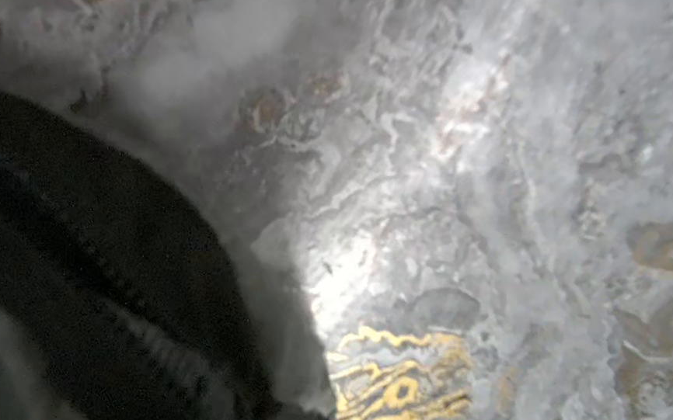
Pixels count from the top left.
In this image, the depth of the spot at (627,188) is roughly 4.6 in.
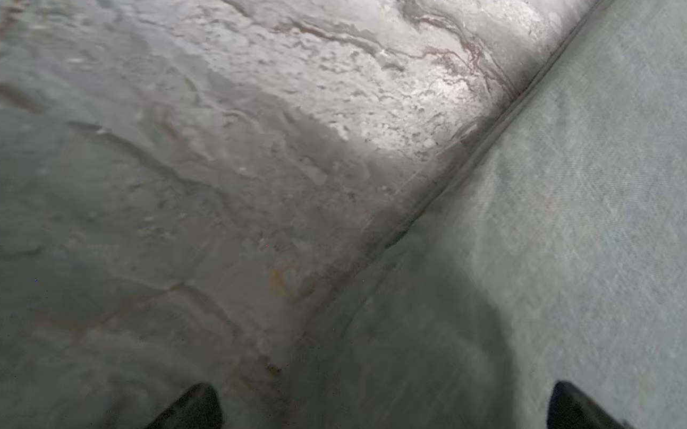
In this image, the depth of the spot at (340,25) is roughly 5.5 in.
